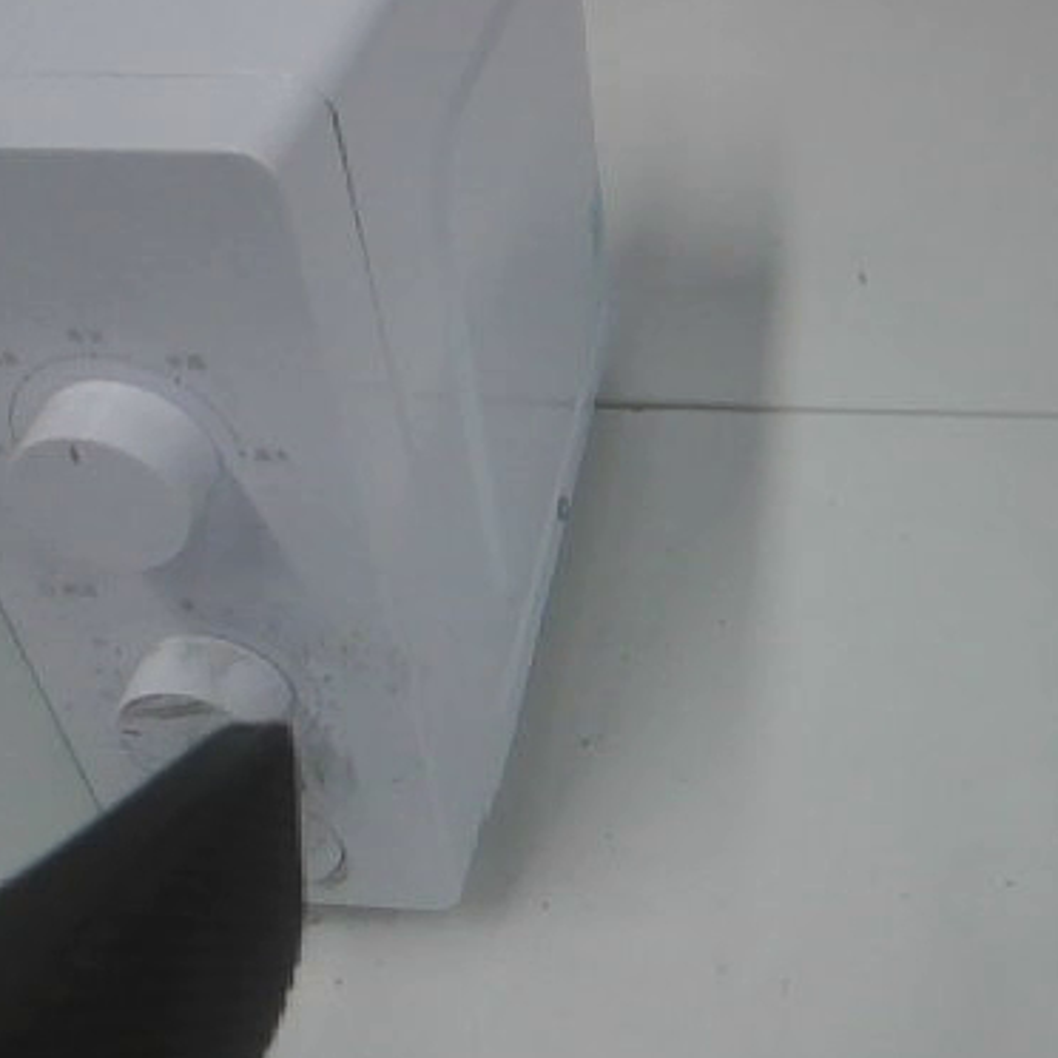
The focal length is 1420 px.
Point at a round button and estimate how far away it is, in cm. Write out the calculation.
Position in the image: (115, 470)
Edges: (64, 556), (161, 395)
Size in pixels = sqrt((161 - 64)**2 + (556 - 395)**2) = 188 px
Physical size ~ 4.0 cm
Distance from the camera = focal length * physical size / size in pixels = 1420 * 4.0 / 188 = 30.2 cm
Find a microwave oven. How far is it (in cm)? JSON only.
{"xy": [203, 214], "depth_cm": 26.5}
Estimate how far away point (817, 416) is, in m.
0.607
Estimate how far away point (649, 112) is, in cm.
83.0
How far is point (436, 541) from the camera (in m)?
0.364
